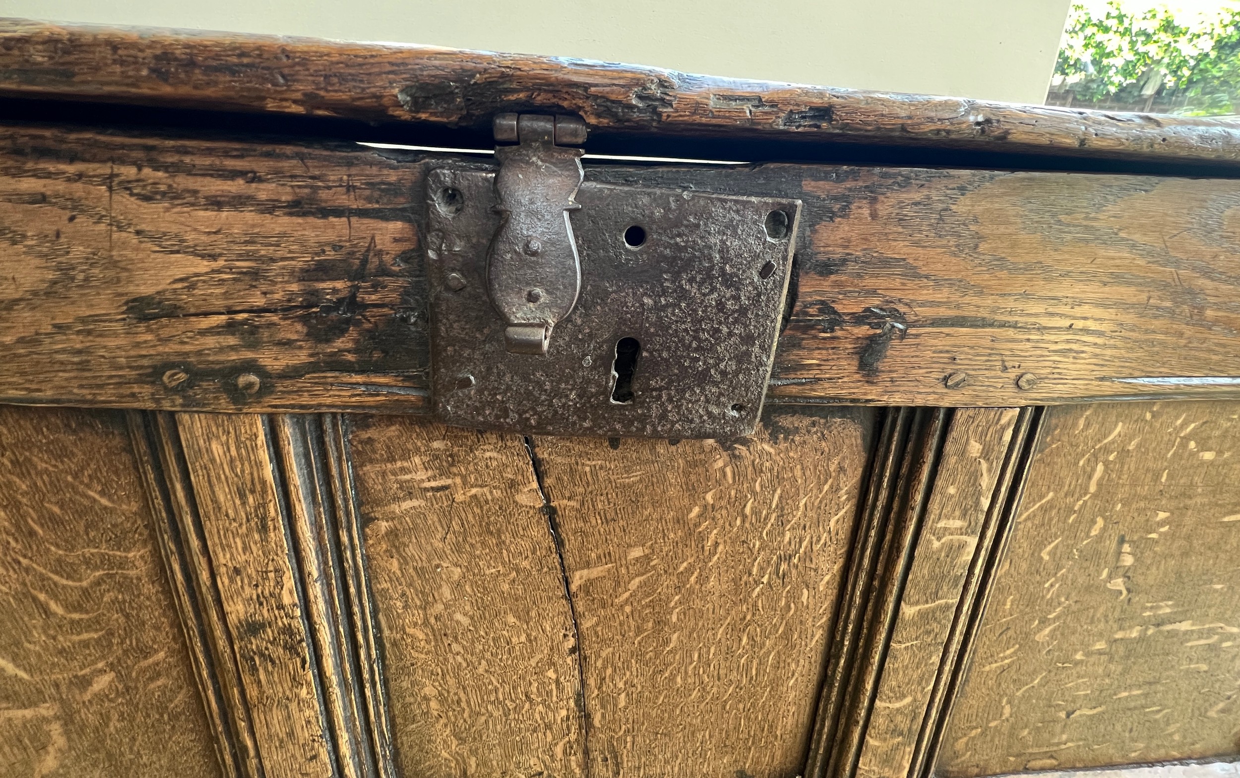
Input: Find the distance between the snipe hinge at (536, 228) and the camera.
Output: ~11.9 in
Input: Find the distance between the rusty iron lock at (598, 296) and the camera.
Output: ~12.6 in
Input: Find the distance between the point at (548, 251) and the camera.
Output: ~12.0 in
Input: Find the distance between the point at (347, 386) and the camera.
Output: ~13.1 in
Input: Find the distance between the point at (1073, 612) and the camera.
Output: ~17.5 in
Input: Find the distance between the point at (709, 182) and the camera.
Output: ~12.6 in
